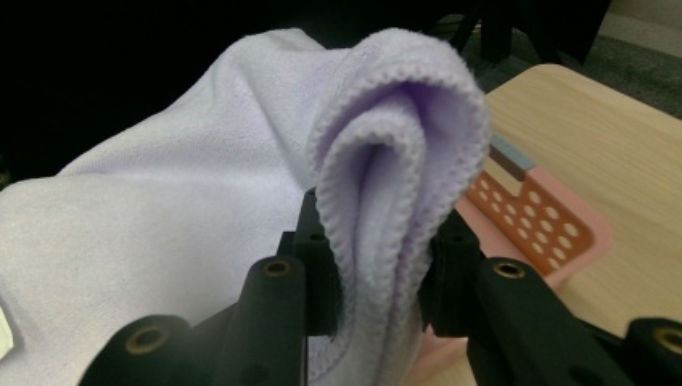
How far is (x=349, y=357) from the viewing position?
90mm

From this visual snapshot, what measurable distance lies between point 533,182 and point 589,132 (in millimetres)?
158

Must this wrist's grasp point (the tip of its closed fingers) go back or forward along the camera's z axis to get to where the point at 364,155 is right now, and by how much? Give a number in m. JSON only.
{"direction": "back", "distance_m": 0.036}

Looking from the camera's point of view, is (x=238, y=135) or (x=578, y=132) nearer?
(x=238, y=135)

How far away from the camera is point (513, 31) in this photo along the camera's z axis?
1.386 m

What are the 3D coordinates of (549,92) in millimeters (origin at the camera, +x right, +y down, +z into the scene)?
(226, -108, 376)

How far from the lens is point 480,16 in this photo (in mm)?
1193

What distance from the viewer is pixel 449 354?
0.836 ft

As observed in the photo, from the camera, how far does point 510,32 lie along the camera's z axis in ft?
4.127

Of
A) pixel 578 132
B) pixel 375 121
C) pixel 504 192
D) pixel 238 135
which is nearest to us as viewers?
pixel 375 121

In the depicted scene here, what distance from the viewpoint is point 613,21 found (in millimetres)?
1268

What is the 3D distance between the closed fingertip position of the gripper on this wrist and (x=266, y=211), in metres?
0.065

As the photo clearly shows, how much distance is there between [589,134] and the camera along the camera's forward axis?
1.086ft

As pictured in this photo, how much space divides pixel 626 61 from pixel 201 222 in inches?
59.08

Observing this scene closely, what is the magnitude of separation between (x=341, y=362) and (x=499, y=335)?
1.80 inches

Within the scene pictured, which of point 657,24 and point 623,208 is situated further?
point 657,24

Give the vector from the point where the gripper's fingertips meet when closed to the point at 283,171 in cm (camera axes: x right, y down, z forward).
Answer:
(-3.5, -1.6, 5.2)

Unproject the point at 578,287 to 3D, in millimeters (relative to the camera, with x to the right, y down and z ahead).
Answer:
(178, 71, 260)

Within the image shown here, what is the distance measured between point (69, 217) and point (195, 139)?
6.2 centimetres

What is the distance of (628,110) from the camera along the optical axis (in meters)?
0.334

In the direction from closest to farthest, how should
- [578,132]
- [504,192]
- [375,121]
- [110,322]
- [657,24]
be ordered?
[375,121], [110,322], [504,192], [578,132], [657,24]

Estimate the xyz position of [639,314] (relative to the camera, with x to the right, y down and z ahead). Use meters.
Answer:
(0.206, 0.084, 0.239)

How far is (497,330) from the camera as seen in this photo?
0.061m

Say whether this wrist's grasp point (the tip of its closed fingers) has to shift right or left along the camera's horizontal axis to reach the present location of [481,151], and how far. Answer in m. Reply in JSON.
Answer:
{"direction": "right", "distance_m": 0.019}

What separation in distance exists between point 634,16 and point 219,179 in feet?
5.341

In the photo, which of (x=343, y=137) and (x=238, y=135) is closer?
(x=343, y=137)

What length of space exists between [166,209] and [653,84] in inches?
56.73
